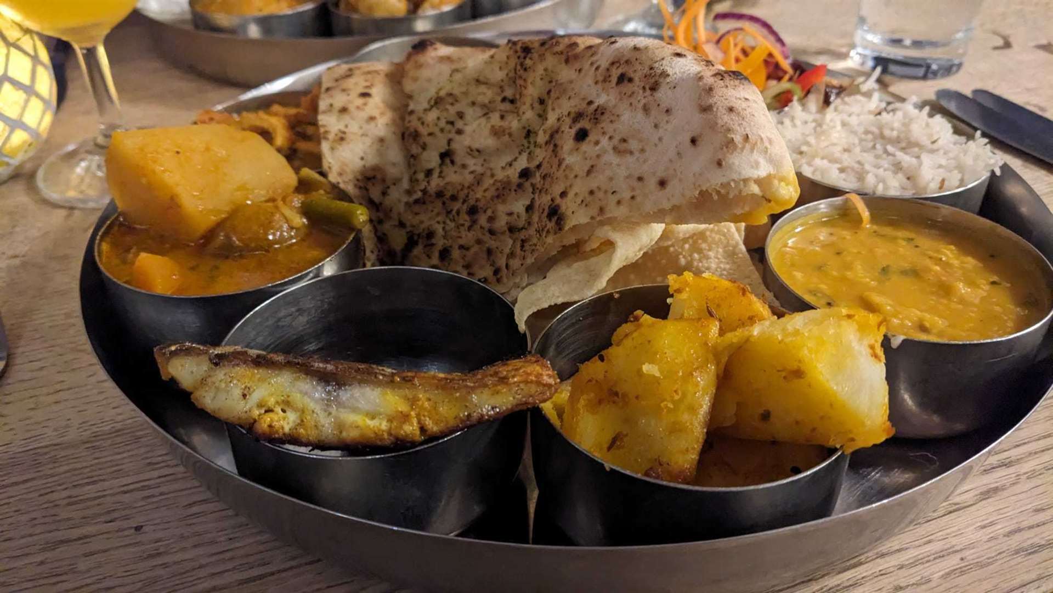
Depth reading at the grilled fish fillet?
The camera is 27.0 cm from the grilled fish fillet.
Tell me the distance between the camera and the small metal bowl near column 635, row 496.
Approximately 26.1 cm.
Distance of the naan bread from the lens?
Approximately 36.8 cm.
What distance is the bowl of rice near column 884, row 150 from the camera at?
44.4 cm or so.
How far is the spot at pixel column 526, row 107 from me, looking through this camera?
38.7 cm or so.
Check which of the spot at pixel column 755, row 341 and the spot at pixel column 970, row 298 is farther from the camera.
Probably the spot at pixel column 970, row 298.
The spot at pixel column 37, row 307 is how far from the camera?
I'd estimate 39.7 cm.
